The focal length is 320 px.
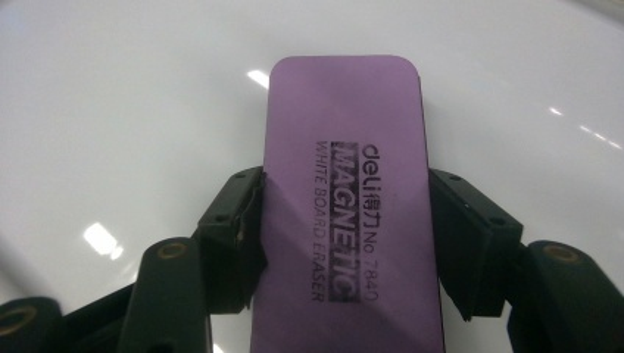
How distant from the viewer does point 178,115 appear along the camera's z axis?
0.14m

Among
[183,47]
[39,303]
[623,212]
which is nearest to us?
[39,303]

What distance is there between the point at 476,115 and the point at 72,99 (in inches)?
6.94

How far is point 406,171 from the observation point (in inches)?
3.35

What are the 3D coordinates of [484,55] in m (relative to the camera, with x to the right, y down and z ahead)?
(0.077, -0.054, 0.141)

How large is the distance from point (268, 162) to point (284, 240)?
0.85 inches

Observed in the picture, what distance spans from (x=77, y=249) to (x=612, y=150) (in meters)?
0.21

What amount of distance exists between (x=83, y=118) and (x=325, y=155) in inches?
4.66

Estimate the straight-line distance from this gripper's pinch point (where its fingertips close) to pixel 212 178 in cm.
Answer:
5.2

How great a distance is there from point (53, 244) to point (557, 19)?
0.23 metres

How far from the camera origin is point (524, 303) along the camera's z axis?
6.3cm

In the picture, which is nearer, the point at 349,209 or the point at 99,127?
the point at 349,209

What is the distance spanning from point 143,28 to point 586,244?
0.685ft

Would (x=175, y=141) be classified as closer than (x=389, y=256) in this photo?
No

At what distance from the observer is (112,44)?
0.15 metres

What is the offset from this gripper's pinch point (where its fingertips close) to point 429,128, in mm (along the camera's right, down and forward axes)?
(40, -26, 19)

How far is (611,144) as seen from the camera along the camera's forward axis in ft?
0.42

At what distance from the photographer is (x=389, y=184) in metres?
0.08

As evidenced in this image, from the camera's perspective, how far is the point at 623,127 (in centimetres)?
12.9

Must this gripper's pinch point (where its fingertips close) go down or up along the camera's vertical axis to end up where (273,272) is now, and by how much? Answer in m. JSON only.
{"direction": "down", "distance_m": 0.018}

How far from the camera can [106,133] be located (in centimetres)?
13.7

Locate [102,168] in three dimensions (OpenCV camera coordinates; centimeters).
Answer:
(-8.7, -0.3, 13.2)

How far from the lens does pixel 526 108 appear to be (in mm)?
133

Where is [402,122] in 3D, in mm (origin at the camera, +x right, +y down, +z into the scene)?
(25, -15, 89)

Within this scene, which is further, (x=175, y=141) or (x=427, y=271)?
(x=175, y=141)

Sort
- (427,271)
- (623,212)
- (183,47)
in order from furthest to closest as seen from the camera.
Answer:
(183,47) → (623,212) → (427,271)

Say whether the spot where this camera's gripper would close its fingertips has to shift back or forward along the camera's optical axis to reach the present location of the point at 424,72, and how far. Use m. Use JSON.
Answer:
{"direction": "forward", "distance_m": 0.027}
